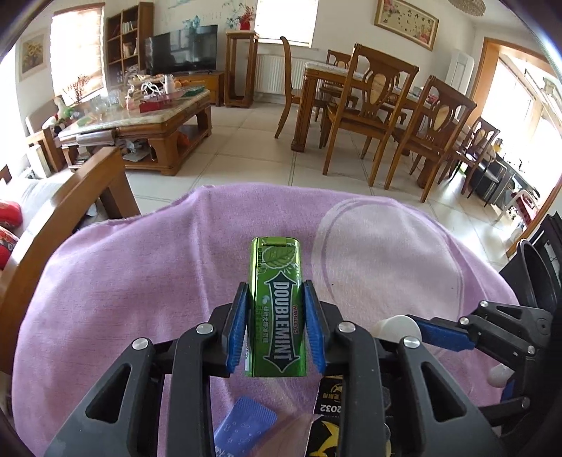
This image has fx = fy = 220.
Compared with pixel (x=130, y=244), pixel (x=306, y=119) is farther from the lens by 5 feet.
